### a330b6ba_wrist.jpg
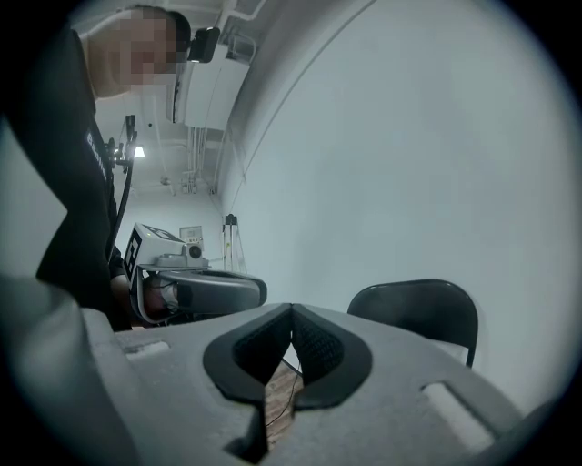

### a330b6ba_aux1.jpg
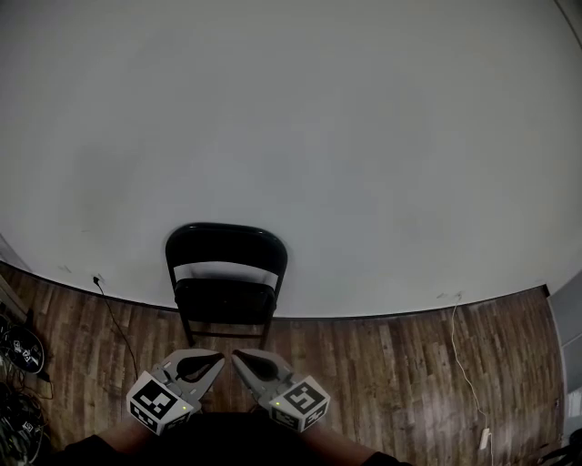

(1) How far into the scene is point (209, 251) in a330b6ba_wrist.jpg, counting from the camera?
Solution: About 2.33 metres
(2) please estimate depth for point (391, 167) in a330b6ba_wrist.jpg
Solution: About 0.35 metres
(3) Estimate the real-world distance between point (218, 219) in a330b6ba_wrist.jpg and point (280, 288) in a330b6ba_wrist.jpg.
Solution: About 2.24 metres
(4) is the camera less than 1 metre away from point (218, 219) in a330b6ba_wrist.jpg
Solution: No
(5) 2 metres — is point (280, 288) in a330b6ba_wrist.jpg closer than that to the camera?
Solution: Yes
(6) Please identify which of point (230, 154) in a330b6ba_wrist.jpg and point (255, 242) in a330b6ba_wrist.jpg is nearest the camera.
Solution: Point (255, 242) in a330b6ba_wrist.jpg
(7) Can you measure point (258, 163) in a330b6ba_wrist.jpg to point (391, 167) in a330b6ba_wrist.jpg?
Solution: About 1.07 metres
